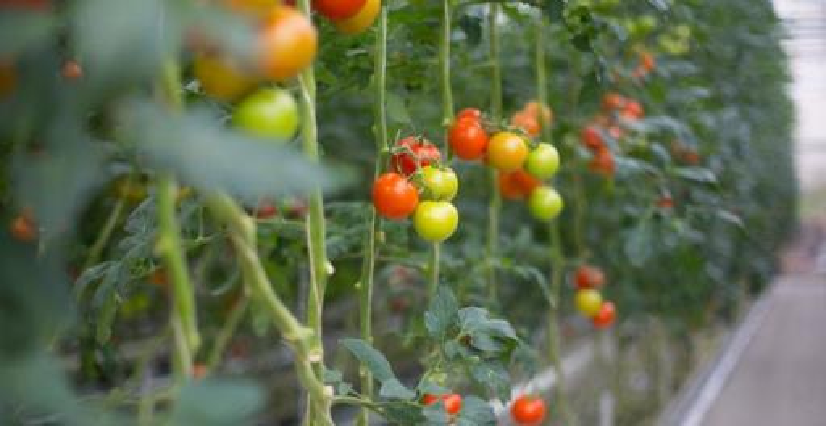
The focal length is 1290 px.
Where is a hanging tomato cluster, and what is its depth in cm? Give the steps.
Position in the image: (592, 296)
Endpoints: (581, 265), (604, 326)
Span in pixels = √((604 − 581)² + (326 − 265)²) = 65 px
Physical span ≈ 13.0 cm
Distance = focal length × physical span ÷ span in pixels = 1290 × 13.0 ÷ 65 = 258.0 cm
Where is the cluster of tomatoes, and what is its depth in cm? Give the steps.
Position in the image: (609, 128)
Endpoints: (591, 170), (623, 97)
Span in pixels = √((623 − 591)² + (170 − 97)²) = 80 px
Physical span ≈ 17.0 cm
Distance = focal length × physical span ÷ span in pixels = 1290 × 17.0 ÷ 80 = 274.1 cm
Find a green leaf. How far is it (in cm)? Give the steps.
Position in the image: (441, 313)
Endpoints: (434, 338), (447, 288)
Span in pixels = √((447 − 434)² + (338 − 288)²) = 52 px
Physical span ≈ 6.4 cm
Distance = focal length × physical span ÷ span in pixels = 1290 × 6.4 ÷ 52 = 158.8 cm
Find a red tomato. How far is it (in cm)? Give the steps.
Position in the image: (415, 155)
Endpoints: (392, 160), (438, 149)
Span in pixels = √((438 − 392)² + (160 − 149)²) = 47 px
Physical span ≈ 6.0 cm
Distance = focal length × physical span ÷ span in pixels = 1290 × 6.0 ÷ 47 = 164.7 cm
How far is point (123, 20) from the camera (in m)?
1.009
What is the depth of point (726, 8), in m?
3.286
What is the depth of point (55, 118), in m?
1.031
